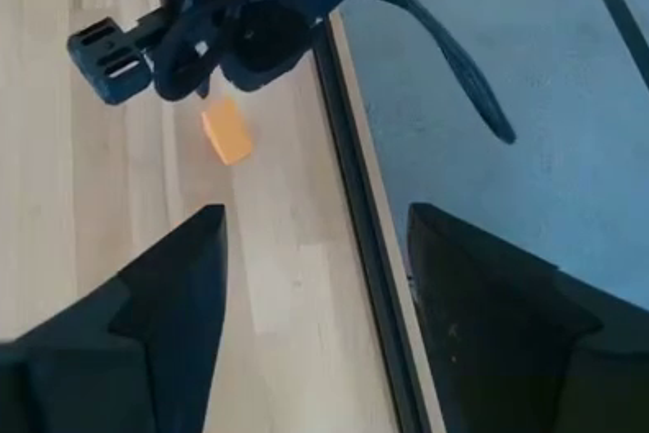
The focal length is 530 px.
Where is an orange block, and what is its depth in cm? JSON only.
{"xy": [222, 118], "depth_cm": 50.5}
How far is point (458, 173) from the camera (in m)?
1.375
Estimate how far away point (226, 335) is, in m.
0.436
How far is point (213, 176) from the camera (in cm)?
48.8
